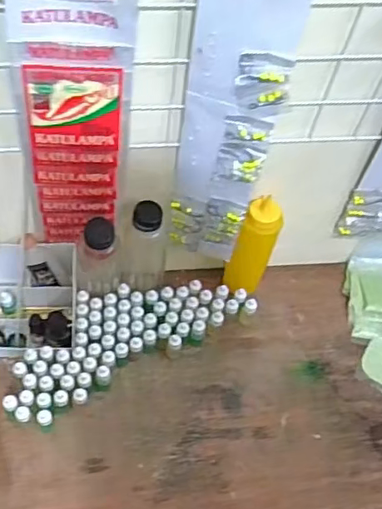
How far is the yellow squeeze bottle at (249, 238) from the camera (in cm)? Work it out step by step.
Endpoints: (271, 195), (233, 291)
Actual size ≈ 15.4 cm
Size in pixels = √((271 - 233)² + (291 - 195)²) = 103 px
Focal length ≈ 530 px
Distance = focal length × actual size / size in pixels = 530 × 15.4 / 103 = 79.2 cm
